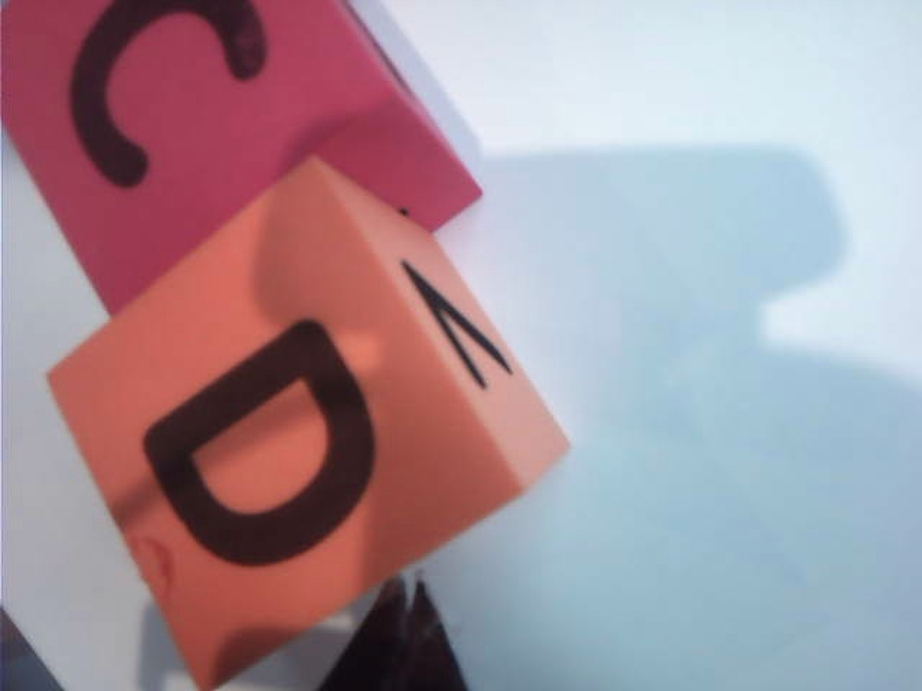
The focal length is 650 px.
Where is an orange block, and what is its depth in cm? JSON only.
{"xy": [309, 406], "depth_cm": 8.3}
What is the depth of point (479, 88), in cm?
13.2
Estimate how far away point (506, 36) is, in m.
0.131
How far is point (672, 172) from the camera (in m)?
0.123
